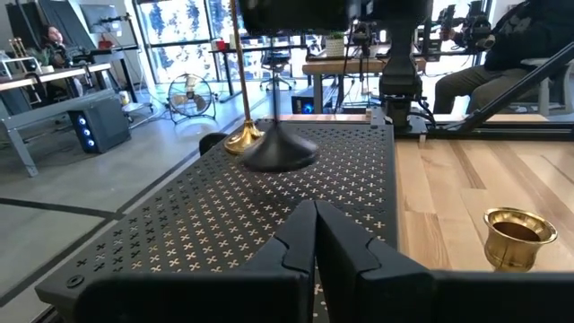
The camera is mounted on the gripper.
Which would the camera see as farther away: pixel 33,40 or pixel 539,156?
Options: pixel 539,156 | pixel 33,40
Answer:
pixel 33,40
Which would the camera see as farther away: pixel 416,258 or pixel 126,161?
Options: pixel 416,258 | pixel 126,161
Answer:
pixel 126,161
Which would the camera see as farther away: pixel 313,130 or pixel 381,145?
Options: pixel 313,130 | pixel 381,145
Answer:
pixel 313,130
Quick one: depth of pixel 211,261?
Options: 4 cm | 20 cm | 9 cm
Answer:
20 cm
